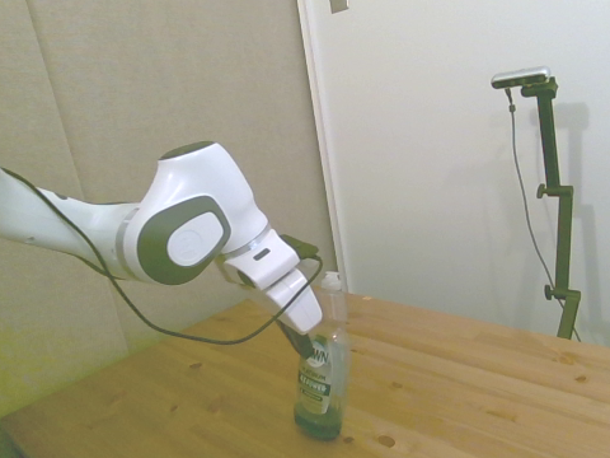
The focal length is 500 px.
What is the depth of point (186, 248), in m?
0.538
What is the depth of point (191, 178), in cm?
56.4
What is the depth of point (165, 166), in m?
0.567
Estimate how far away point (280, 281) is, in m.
0.605
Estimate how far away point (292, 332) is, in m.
0.701
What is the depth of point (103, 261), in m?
0.581
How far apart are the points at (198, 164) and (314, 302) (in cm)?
21.3
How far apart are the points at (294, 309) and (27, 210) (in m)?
0.305
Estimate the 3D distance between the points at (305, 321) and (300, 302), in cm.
2.5
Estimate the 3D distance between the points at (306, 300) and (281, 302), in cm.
3.3
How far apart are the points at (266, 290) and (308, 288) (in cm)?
5.1
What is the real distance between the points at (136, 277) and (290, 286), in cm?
17.2
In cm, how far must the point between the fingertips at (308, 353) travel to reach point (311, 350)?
1.2
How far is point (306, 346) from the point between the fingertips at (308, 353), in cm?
2.2
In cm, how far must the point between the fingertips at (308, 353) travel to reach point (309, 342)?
2.5
